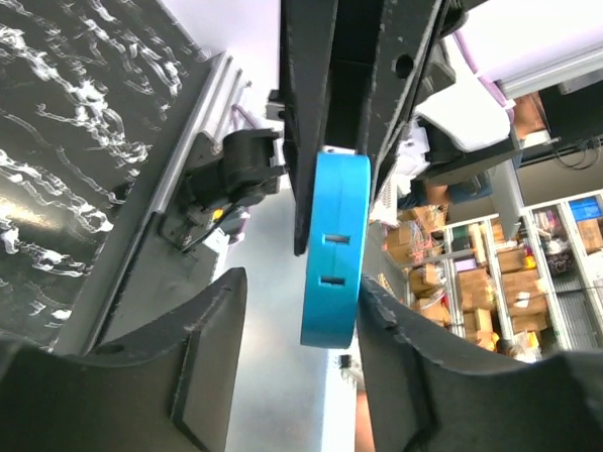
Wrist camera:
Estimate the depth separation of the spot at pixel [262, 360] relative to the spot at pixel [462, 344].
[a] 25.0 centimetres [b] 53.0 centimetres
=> b
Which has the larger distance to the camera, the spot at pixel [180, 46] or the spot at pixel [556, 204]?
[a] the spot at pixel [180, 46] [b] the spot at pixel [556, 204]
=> b
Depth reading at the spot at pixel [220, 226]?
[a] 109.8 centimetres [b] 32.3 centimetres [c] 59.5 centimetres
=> c
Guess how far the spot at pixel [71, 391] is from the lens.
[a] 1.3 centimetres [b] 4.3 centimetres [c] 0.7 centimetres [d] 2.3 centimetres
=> b
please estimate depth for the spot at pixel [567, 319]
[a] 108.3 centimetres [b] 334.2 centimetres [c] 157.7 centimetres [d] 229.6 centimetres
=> b
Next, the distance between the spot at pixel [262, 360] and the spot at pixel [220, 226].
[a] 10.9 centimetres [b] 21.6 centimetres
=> b
